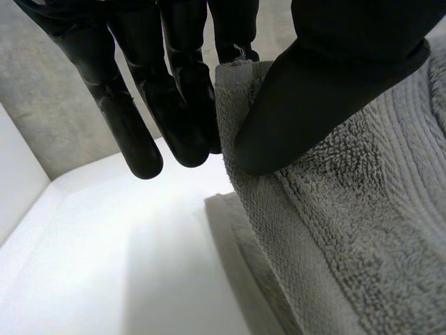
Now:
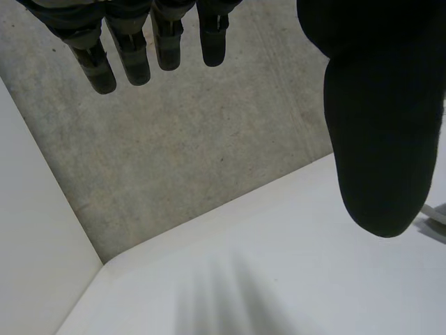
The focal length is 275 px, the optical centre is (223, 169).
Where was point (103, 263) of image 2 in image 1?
[51, 179]
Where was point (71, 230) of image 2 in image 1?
[10, 140]
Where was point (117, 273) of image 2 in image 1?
[69, 189]
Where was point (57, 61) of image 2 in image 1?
out of view
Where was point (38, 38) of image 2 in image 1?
out of view
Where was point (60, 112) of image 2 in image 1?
out of view
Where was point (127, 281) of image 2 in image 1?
[82, 197]
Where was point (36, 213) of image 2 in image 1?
out of view
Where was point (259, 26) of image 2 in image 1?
out of view
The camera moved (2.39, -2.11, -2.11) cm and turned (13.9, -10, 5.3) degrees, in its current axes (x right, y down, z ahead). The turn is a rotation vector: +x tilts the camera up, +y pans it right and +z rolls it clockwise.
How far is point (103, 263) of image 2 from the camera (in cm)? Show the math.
In image 1: (51, 179)
Lens distortion: small
Without the rotation = (51, 179) rotated by (-13.9, 10, -5.3) degrees = (111, 257)
Disparity in x = 111 - 103 = 8 px, too small to triangulate
Depth by eye ≈ 64.2 cm
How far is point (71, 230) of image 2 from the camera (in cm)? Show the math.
In image 1: (10, 140)
Lens distortion: small
Without the rotation = (10, 140) rotated by (-13.9, 10, -5.3) degrees = (78, 223)
Disparity in x = 78 - 71 = 7 px, too small to triangulate
Depth by eye ≈ 57.1 cm
